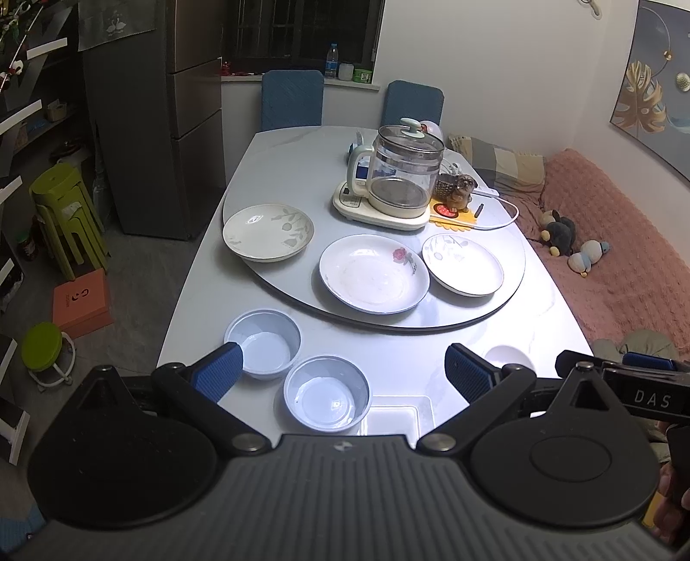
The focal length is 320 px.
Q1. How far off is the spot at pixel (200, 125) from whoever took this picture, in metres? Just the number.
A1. 1.497

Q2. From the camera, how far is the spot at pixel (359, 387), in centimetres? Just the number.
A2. 43.7

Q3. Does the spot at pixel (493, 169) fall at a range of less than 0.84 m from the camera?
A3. No.

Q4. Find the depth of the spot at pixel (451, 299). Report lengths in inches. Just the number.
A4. 23.1

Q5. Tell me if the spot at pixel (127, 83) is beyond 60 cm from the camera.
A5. Yes.

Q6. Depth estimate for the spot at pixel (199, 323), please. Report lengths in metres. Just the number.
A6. 0.508

